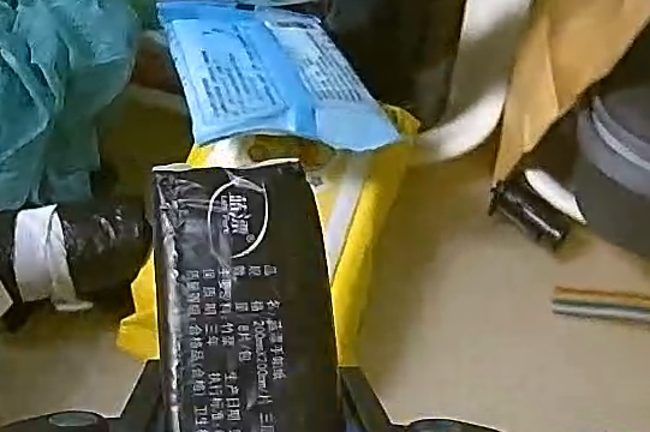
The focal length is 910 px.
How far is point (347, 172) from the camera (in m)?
0.364
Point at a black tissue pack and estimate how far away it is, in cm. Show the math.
Pixel: (251, 371)
Edge pixels: (162, 405), (342, 392)
Apparent span = √((342 − 162)² + (405 − 392)²) = 180 px
Real span ≈ 2.2 cm
Depth = focal length × real span / apparent span = 910 × 2.2 / 180 = 11.1 cm
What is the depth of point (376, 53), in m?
0.410
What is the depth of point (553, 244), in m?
0.390
